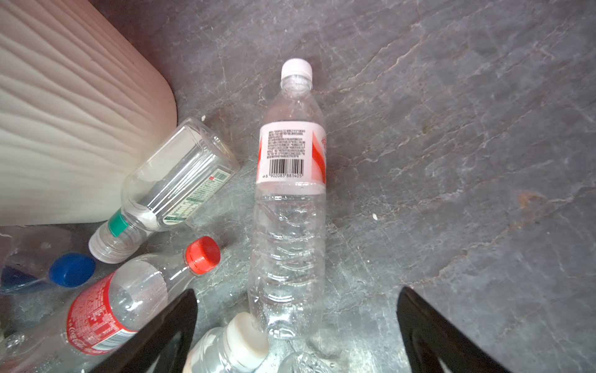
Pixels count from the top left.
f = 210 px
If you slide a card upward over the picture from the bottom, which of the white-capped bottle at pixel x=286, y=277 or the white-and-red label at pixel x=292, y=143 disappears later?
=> The white-and-red label
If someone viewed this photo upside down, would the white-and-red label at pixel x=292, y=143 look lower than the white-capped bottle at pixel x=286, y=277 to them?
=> Yes
